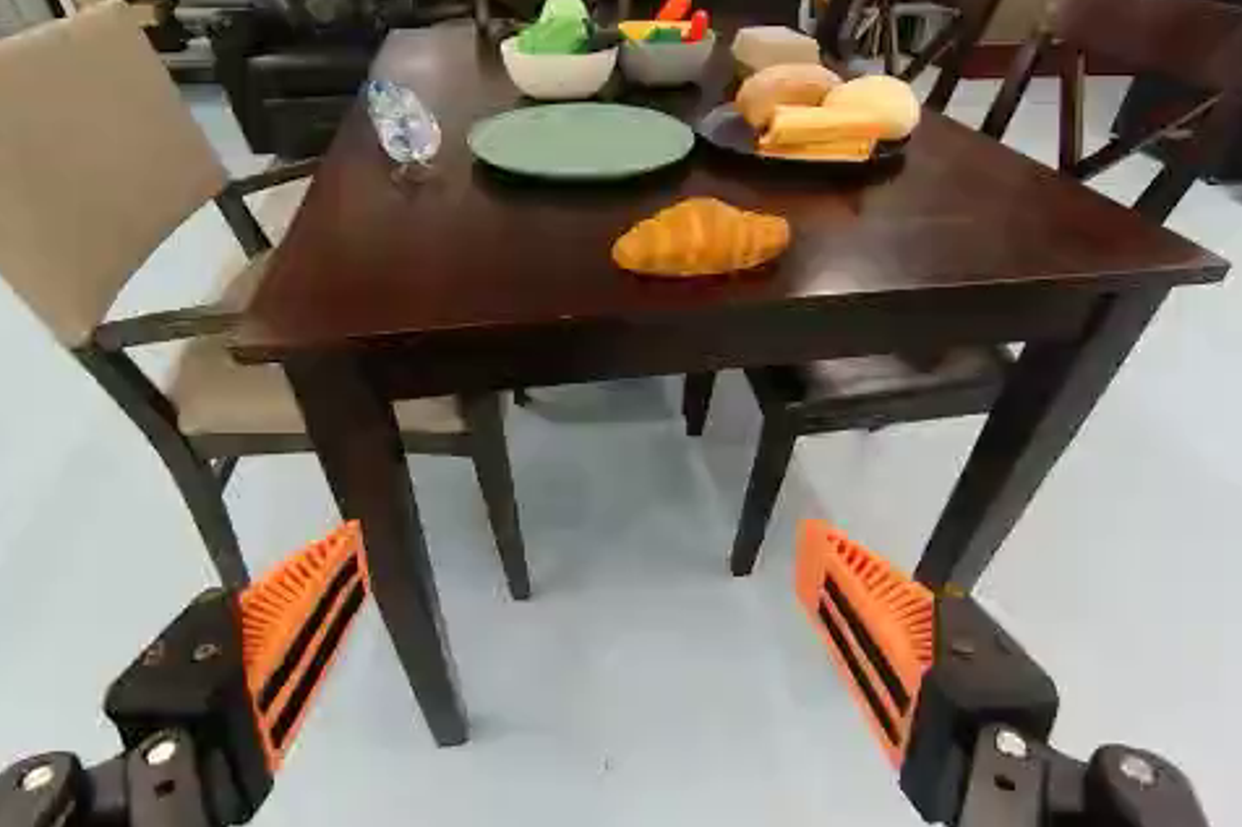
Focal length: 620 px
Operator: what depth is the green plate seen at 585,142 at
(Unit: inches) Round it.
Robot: 28 inches
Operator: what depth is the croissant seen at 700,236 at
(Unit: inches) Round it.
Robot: 18 inches
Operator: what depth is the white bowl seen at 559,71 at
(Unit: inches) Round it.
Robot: 33 inches
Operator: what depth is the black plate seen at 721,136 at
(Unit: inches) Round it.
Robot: 29 inches
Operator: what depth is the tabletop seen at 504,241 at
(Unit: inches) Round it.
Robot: 21 inches
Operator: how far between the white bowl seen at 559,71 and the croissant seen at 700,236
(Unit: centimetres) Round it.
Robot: 50 centimetres
